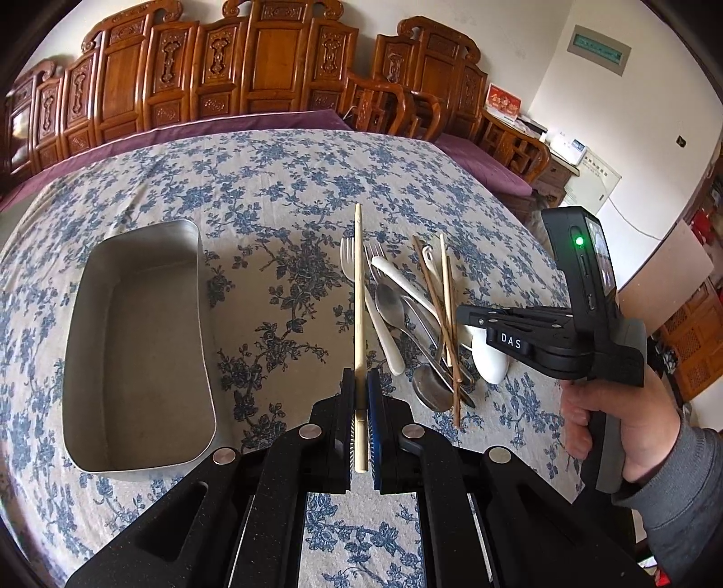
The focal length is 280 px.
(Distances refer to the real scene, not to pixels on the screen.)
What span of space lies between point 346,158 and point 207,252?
13.31 inches

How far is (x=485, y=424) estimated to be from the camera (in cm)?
21.8

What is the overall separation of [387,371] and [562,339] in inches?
5.64

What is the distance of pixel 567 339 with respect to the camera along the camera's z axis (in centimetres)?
13.7

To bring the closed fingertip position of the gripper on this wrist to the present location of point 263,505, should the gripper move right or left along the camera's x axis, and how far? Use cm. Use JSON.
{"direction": "left", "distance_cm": 2.0}

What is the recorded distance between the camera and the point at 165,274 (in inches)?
9.07

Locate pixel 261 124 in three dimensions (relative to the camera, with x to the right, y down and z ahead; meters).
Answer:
(-0.362, -0.665, 0.803)

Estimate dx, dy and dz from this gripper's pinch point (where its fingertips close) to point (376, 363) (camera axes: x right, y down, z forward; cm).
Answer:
(1.4, 1.3, 10.3)

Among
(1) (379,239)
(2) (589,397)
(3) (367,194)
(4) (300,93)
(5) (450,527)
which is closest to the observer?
(5) (450,527)

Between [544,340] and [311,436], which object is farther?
[544,340]

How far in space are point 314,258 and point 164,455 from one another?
0.777 ft

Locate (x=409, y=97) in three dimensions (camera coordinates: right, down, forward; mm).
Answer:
(139, -606, 627)

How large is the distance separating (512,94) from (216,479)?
208.4 cm

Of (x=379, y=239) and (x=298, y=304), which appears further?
(x=379, y=239)

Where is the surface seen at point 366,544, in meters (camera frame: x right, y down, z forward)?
(0.004, 0.164, 0.142)

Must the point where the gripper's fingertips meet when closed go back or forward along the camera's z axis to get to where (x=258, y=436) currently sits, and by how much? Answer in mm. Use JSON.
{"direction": "forward", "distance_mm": 45}

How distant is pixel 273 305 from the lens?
0.24 metres

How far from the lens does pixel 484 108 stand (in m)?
1.21

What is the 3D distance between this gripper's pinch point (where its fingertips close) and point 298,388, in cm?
9.2

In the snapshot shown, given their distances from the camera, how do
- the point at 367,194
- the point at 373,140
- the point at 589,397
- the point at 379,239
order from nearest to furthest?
the point at 589,397 < the point at 379,239 < the point at 367,194 < the point at 373,140

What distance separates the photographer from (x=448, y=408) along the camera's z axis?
20.7 cm

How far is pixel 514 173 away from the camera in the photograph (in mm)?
1138

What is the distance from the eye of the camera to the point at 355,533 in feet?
0.48

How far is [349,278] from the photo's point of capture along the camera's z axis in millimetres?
285

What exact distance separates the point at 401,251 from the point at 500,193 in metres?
0.90

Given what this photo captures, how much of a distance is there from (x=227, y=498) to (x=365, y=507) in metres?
0.15

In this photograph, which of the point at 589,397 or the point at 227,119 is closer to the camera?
the point at 589,397
